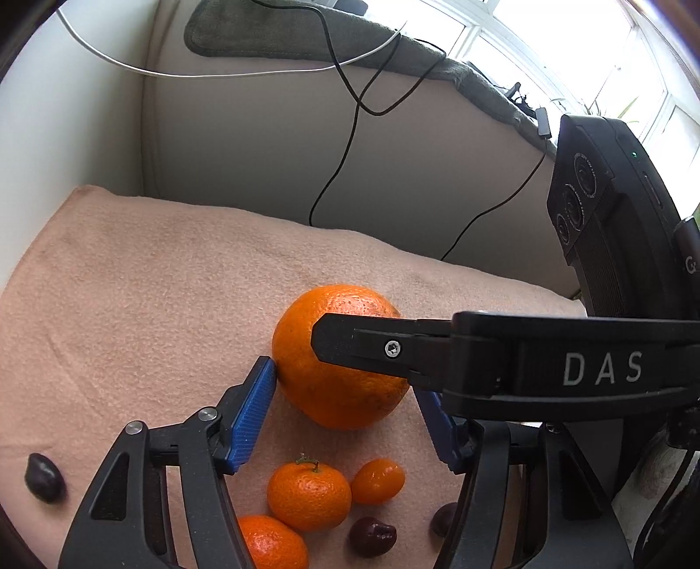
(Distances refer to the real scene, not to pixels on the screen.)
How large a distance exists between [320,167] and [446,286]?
20.6 centimetres

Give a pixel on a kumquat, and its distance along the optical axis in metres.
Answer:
(377, 480), 0.106 metres

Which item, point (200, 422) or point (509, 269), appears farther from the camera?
point (509, 269)

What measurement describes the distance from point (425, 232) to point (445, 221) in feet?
0.121

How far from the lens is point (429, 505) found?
0.383 ft

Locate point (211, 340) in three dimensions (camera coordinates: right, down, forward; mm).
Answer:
(-74, 28, 135)

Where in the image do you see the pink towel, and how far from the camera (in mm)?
[131,285], 131 mm

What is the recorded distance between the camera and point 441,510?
0.110 meters

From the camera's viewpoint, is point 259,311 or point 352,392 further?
point 259,311

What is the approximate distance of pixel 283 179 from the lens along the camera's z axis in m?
0.316

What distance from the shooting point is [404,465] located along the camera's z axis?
13.0 cm

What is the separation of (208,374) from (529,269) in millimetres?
638

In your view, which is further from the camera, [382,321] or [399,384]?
[399,384]

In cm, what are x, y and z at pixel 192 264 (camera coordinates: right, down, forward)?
(-10.0, -1.7, 15.7)

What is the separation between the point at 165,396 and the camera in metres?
0.107

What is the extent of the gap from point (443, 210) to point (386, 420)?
32.3cm

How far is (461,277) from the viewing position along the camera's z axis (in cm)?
26.4

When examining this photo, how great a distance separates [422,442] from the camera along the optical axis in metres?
0.142

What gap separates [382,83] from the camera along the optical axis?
231 millimetres
